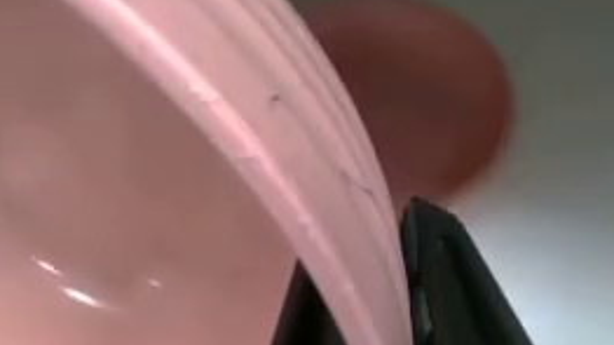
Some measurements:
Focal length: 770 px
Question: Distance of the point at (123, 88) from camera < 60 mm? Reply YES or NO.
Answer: NO

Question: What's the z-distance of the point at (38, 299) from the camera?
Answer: 161 mm

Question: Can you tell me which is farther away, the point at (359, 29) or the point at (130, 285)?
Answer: the point at (359, 29)

